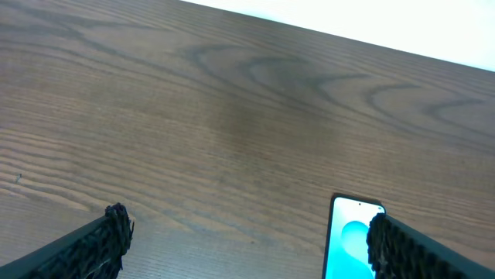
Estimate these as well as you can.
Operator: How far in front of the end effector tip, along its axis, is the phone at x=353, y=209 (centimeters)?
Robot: Roughly 19.4 cm ahead of the tips.
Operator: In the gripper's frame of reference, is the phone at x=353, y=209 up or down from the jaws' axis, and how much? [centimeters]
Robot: Move 16.3 cm down.
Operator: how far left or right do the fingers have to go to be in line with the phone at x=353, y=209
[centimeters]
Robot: For the phone at x=353, y=209: 14.1 cm right.
